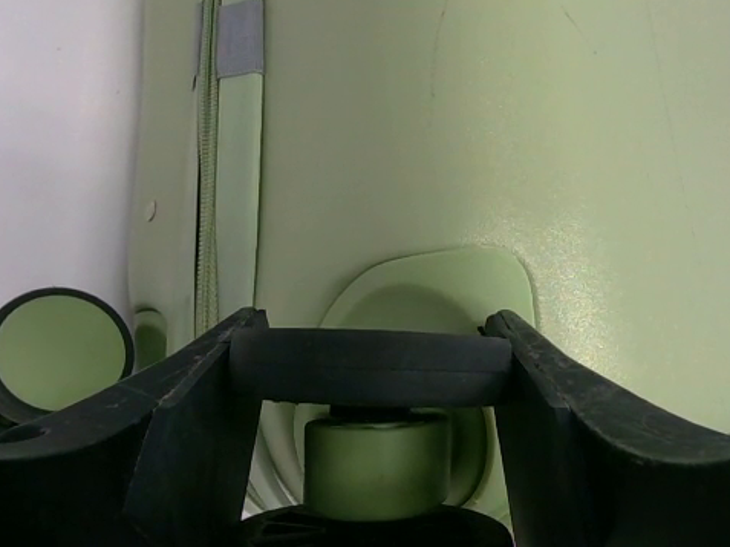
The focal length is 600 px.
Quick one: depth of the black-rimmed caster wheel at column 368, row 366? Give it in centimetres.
10.4
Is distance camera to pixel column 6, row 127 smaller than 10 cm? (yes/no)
No.
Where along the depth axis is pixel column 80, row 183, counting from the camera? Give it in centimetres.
30.3
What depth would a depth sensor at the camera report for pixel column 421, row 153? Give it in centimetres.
16.7
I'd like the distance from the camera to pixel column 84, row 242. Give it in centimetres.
30.0
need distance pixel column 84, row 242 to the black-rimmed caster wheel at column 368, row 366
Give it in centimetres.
24.1
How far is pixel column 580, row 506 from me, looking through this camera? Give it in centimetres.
7.2
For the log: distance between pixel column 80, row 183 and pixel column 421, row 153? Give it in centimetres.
20.8
